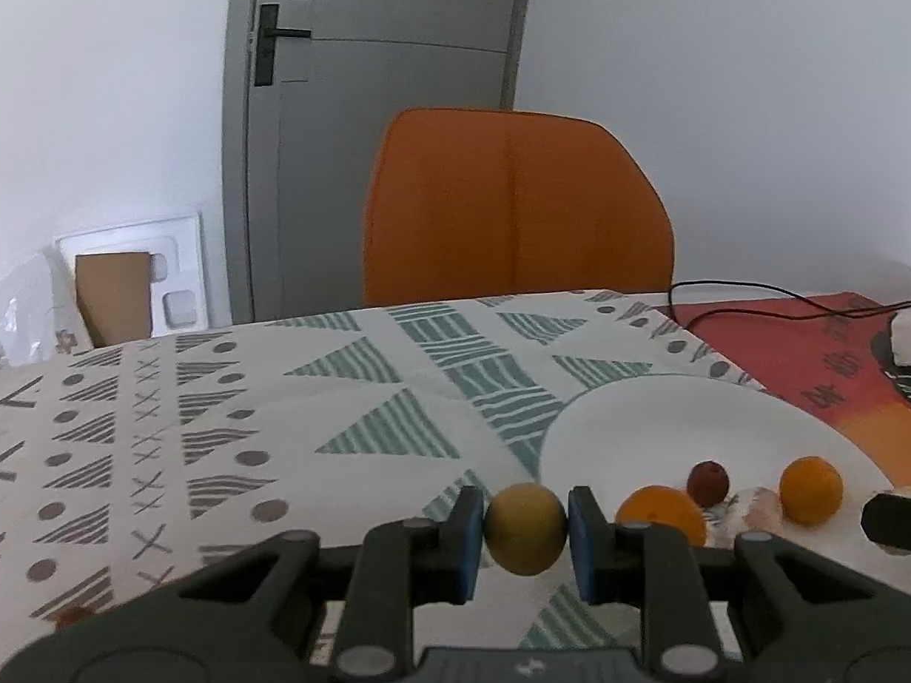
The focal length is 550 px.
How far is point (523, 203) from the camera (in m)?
0.77
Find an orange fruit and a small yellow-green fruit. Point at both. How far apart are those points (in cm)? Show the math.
Orange fruit: at (651, 504), depth ≈ 23.5 cm
Small yellow-green fruit: at (524, 517), depth ≈ 12.7 cm
Offset across the image ≈ 6.1 cm
Depth offset = 23.5 - 12.7 = 10.8 cm
Straight-line distance = √(offset across the image² + depth offset²) = √(6.1² + 10.8²) = 12.4 cm
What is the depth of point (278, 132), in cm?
131.6
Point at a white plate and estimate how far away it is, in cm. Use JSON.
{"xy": [630, 434], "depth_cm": 30.7}
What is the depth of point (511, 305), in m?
0.49
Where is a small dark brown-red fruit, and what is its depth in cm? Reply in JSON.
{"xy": [709, 484], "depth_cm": 28.1}
